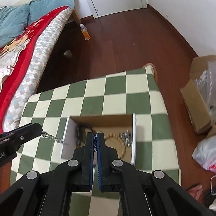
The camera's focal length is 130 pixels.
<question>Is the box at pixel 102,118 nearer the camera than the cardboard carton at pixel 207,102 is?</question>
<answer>yes</answer>
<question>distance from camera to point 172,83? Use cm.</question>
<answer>around 90.5 cm</answer>
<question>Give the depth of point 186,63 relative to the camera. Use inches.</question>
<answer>around 37.9 in</answer>
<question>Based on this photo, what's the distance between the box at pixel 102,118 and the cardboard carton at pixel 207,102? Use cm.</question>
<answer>around 71.4 cm</answer>
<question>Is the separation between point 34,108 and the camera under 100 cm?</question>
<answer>yes</answer>
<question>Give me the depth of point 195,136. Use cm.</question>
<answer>around 67.6 cm</answer>
